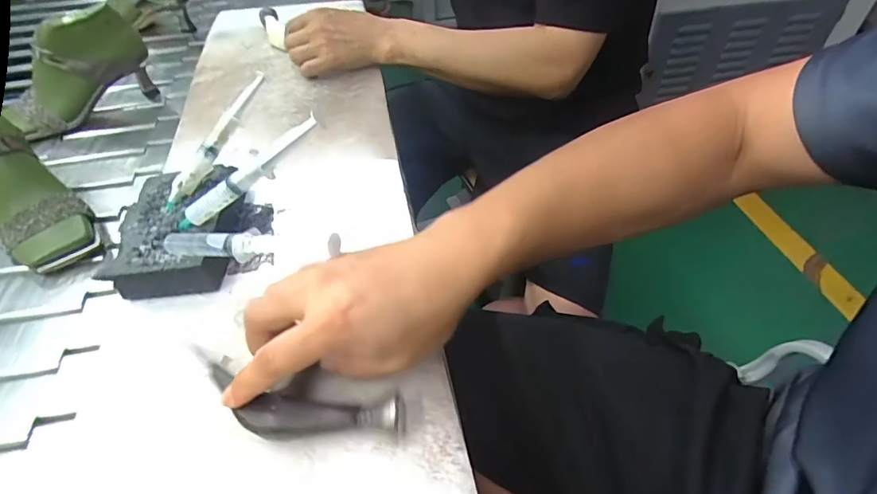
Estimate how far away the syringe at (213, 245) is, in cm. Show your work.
Edges: (162, 247), (276, 247)
Real size ≈ 8.6 cm
Size in pixels = 276 - 162 = 114 px
Focal length ≈ 460 px
Depth = focal length · real size / size in pixels = 460 · 8.6 / 114 = 34.7 cm
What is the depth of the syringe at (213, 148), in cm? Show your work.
Edges: (265, 75), (166, 209)
Real size ≈ 15.2 cm
Size in pixels = √((265 - 166)² + (209 - 75)²) = 167 px
Depth = focal length · real size / size in pixels = 460 · 15.2 / 167 = 41.9 cm
